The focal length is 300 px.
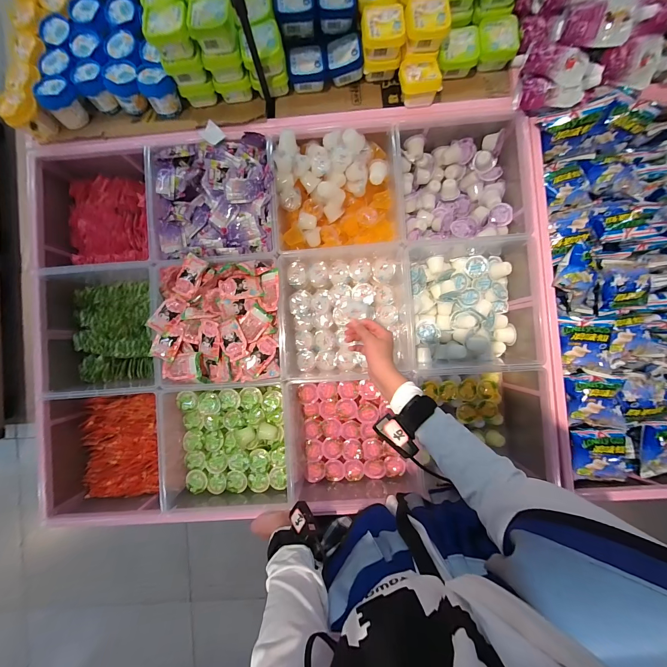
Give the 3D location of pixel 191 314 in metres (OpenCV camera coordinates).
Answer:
(-0.279, -0.038, 0.579)

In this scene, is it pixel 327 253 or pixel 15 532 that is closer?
pixel 327 253

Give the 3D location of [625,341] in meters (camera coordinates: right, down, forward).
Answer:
(0.554, 0.016, 0.560)

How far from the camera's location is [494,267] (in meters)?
0.64

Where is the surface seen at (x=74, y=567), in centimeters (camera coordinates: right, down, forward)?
(-132.8, 119.7, 151.2)

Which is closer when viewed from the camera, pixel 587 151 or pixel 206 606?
pixel 587 151

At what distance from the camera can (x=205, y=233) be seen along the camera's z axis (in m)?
0.61

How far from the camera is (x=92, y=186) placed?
0.68 metres

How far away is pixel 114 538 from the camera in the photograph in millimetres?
1562

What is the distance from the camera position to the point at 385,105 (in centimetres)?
59.8

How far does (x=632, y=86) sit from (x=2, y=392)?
7.220 feet

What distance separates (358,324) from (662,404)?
1.961ft

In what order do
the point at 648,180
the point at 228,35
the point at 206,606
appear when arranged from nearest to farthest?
the point at 228,35 → the point at 648,180 → the point at 206,606

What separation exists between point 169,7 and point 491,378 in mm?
937

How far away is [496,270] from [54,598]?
2.43 m

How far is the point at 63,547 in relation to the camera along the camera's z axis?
150.5 cm

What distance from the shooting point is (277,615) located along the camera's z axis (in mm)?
355

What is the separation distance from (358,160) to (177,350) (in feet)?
1.71

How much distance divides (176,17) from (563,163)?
765 millimetres

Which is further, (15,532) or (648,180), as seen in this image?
(15,532)

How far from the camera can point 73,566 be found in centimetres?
151.1

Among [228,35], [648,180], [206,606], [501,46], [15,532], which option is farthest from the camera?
[15,532]

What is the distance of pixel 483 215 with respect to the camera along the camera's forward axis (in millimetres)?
650
